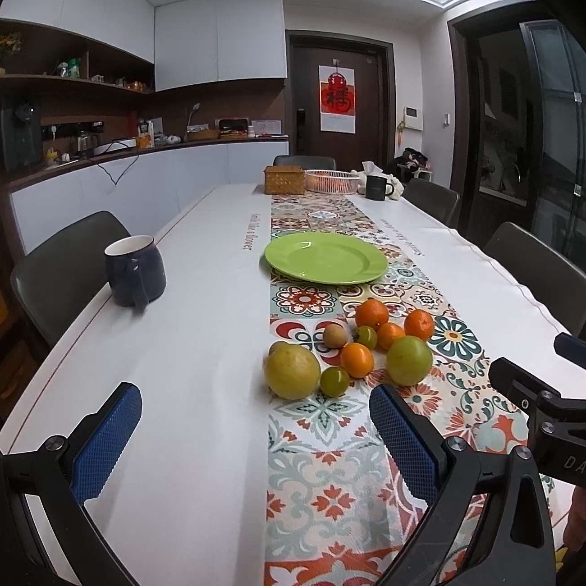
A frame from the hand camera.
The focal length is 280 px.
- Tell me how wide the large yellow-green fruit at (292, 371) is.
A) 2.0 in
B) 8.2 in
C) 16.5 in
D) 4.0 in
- A) 2.0 in
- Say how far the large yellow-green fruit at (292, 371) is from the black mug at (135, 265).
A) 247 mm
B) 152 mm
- A) 247 mm
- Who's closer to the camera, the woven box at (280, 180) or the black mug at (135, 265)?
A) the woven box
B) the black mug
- B) the black mug
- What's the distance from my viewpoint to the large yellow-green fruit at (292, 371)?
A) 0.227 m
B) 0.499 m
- A) 0.227 m
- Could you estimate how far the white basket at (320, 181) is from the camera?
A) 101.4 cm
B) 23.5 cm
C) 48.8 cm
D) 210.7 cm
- A) 101.4 cm
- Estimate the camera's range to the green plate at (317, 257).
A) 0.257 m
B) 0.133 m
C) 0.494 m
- C) 0.494 m
